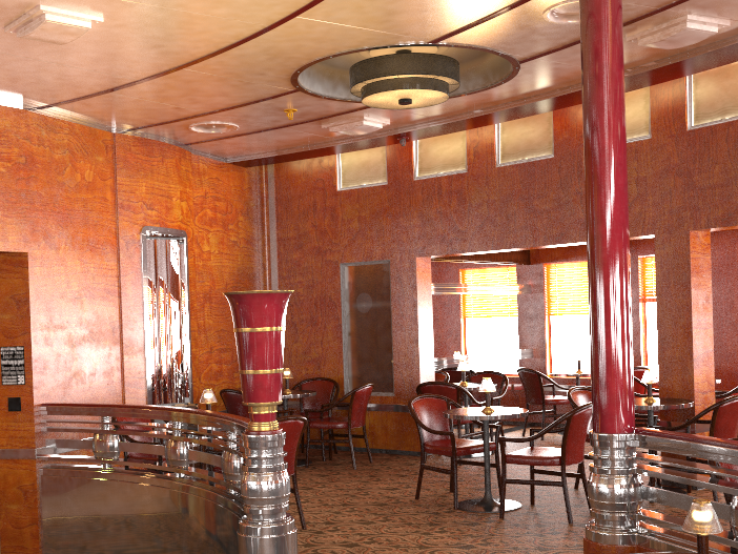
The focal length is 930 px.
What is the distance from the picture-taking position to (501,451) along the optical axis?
6.58 metres

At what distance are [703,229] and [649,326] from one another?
12.2ft

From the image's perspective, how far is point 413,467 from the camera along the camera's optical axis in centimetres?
889

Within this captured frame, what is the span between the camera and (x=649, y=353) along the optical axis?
35.9 ft

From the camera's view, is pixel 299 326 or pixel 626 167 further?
pixel 299 326

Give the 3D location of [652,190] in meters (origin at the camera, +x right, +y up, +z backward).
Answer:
(2.32, 0.70, -7.76)

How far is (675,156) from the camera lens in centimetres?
759

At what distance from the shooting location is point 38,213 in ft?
23.9

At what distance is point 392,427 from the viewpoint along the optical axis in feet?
32.1

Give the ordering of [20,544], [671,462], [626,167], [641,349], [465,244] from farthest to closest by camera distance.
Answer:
[641,349] → [465,244] → [20,544] → [626,167] → [671,462]

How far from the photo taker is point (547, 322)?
11760 millimetres

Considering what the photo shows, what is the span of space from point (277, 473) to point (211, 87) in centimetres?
327

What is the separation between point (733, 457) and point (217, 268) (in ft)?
21.5

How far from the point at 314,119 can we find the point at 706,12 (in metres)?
3.55

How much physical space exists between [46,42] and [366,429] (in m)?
5.68

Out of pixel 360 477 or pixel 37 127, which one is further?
pixel 360 477

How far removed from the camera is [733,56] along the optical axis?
6542 mm

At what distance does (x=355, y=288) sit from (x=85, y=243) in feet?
10.7

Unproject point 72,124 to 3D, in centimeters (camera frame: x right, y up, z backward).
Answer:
(-246, 126, -772)

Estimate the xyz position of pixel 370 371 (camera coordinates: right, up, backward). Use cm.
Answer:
(2, -102, -1000)

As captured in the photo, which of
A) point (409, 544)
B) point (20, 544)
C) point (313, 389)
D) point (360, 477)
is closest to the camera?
point (409, 544)

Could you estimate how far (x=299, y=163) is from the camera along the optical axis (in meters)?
10.5

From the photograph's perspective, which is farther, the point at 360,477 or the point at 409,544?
the point at 360,477
